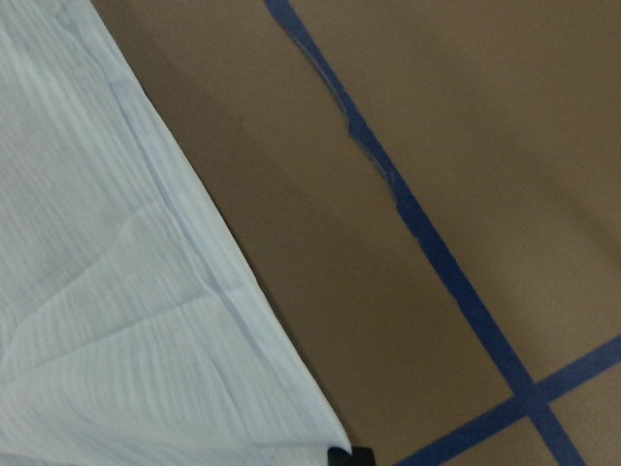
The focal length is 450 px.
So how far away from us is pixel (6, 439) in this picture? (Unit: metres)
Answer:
Close to 0.203 metres.
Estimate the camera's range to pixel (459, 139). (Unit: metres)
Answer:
About 0.200 metres from the camera.
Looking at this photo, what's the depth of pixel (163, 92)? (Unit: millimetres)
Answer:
Approximately 216 millimetres.
